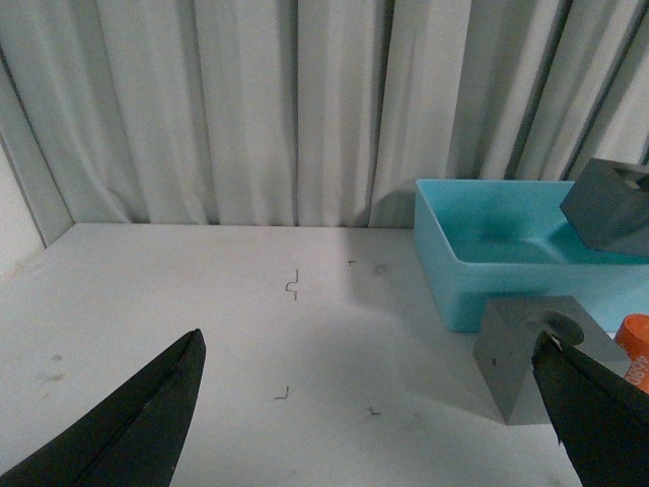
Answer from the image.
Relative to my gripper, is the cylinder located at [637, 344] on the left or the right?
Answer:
Right
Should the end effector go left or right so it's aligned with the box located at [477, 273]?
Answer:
Right
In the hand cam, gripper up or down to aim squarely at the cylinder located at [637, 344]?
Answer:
Down
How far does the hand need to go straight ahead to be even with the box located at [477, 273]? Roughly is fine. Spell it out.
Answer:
Twenty-eight centimetres
